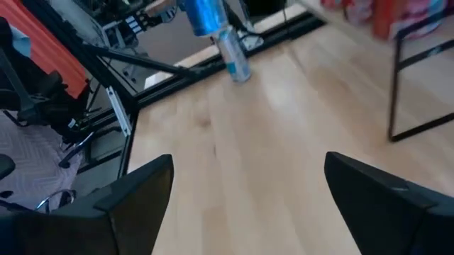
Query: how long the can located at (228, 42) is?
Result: about 5.3 inches
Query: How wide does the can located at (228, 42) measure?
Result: about 1.9 inches
